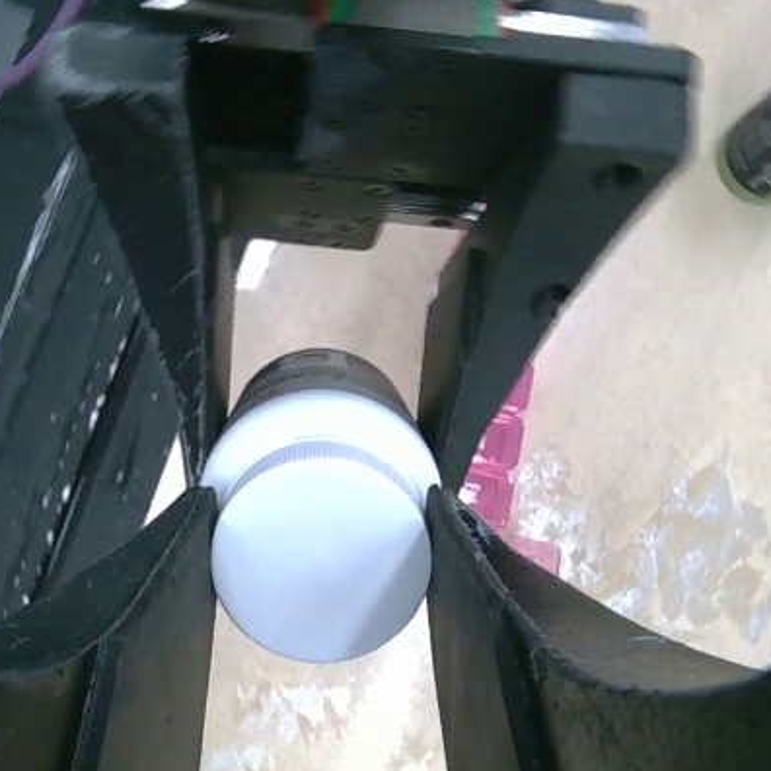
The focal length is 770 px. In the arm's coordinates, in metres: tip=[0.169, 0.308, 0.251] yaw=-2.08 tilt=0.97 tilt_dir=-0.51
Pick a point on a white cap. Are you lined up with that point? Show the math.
White cap: pixel (322, 477)
Where the gripper would land, going straight down: (323, 505)
Gap right in the image ≈ 0.001 m
Gap up in the image ≈ 0.005 m
Image right, in the arm's axes = (cos(yaw), sin(yaw)) = (cos(-2.08), sin(-2.08)) = (-0.487, -0.873)
Image up, in the arm's axes = (-sin(yaw), cos(yaw)) = (0.873, -0.487)
Move = gap right * image right + gap up * image up = 0.001 * (-0.487, -0.873) + 0.005 * (0.873, -0.487) = (0.004, -0.003) m
Target = tip + move = (0.169, 0.308) + (0.004, -0.003) = (0.173, 0.305) m
Distance to move = sqrt(0.004^2 + (-0.003)^2) = 0.005 m
Lined up (within 0.02 m)? 0.005 < 0.02, so yes
